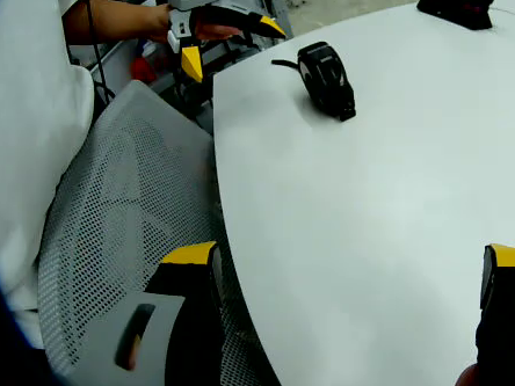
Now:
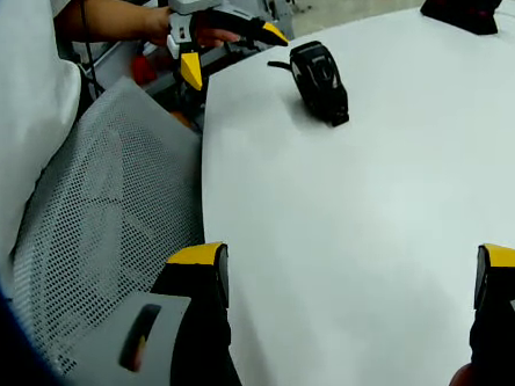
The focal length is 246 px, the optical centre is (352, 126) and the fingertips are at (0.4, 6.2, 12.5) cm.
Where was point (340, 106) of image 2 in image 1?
[347, 103]
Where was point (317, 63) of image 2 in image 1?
[325, 63]
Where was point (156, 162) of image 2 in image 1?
[170, 162]
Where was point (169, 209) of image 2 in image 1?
[186, 207]
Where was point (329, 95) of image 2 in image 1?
[337, 92]
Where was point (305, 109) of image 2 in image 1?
[313, 105]
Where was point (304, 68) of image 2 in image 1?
[313, 68]
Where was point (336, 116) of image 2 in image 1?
[344, 111]
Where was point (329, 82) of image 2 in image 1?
[337, 81]
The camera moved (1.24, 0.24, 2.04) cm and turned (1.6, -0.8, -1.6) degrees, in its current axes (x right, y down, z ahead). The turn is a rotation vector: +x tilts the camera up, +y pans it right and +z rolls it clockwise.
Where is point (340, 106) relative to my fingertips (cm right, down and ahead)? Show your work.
In image 1: (347, 103)
Lens distortion: small
Without the rotation = (347, 103) rotated by (-1.6, 0.8, 1.6) degrees = (351, 110)
Disparity in x = 351 − 340 = 11 px
Pixels from centre = 351 − 352 = -1 px
Depth = (focal length × move right − pixels from centre × move ahead) ÷ disparity = (246 × 1.24 − (-1) × 2.04) ÷ 11 = (305.04 − (-2.04)) ÷ 11 = 307.08 ÷ 11 = 27.9 cm
Right of the camera = (x − centre x) × depth ÷ focal length = (340 − 352) × 27.9 ÷ 246 = -1.4 cm
Down from the camera = (y − centre y) × depth ÷ focal length = (106 − 126) × 27.9 ÷ 246 = -2.3 cm
Offset = (right, down, depth) − fingertips = (-1.4, -2.3, 27.9) − (0.4, 6.2, 12.5) = (-1.8, -8.5, 15.4) cm
Would closing now pinch that exact spot? no
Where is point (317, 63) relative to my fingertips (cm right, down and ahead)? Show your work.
In image 1: (325, 63)
Lens distortion: too large to triangulate
Depth ≈ 26.6 cm
Right of the camera ≈ -4.0 cm
Down from the camera ≈ -7.0 cm
Offset = (right, down, depth) − fingertips = (-4.0, -7.0, 26.6) − (0.4, 6.2, 12.5) = (-4.4, -13.2, 14.1) cm
Would closing now pinch that exact spot? no
